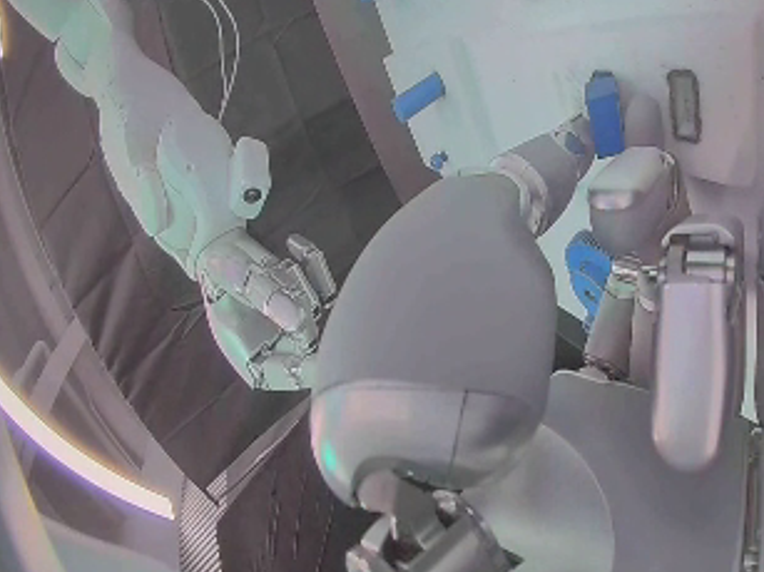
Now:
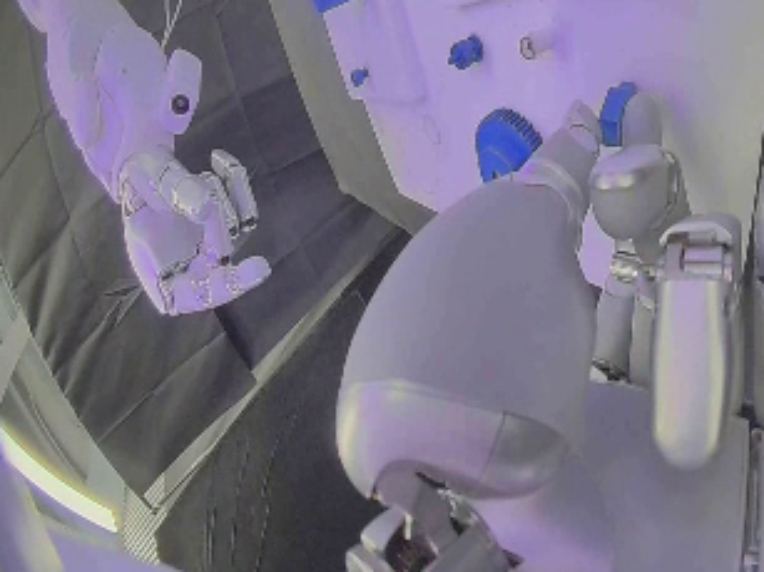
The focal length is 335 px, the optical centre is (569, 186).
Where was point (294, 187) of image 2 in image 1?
[358, 201]
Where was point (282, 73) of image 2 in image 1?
[344, 98]
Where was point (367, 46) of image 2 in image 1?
[446, 135]
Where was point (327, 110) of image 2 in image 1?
[395, 154]
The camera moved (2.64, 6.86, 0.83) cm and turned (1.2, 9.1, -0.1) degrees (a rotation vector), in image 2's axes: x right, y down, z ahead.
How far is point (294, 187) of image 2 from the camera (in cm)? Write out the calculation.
Match in image 1: (358, 201)
Lens distortion: too large to triangulate
Estimated depth ~ 98.5 cm
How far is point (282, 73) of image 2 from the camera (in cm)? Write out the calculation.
Match in image 1: (344, 98)
Lens distortion: too large to triangulate
Estimated depth ~ 83.4 cm
